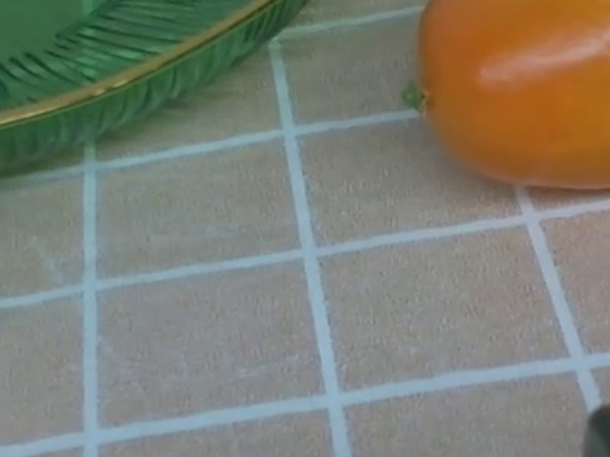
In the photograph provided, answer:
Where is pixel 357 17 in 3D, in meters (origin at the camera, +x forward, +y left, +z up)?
(0.361, -0.014, 0.055)

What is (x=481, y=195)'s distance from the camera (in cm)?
31.1

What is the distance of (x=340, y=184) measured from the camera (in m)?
0.318

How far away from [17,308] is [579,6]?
13.3 centimetres

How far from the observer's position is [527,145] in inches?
11.24

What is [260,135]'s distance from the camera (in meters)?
0.333

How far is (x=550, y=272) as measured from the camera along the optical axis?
29.3 cm

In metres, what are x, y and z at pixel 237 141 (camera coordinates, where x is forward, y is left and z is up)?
(0.333, 0.016, 0.021)

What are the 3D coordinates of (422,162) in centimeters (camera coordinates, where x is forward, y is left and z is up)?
(32.0, -2.7, 1.5)

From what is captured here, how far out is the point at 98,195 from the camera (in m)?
0.324

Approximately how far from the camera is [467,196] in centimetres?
31.1

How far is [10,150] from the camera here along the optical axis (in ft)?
0.994

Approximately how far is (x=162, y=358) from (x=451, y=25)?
0.091 metres

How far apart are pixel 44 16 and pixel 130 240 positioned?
0.090 m

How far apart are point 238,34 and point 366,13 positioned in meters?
0.062

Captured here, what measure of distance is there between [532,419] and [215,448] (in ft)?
0.198

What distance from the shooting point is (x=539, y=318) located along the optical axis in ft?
0.933
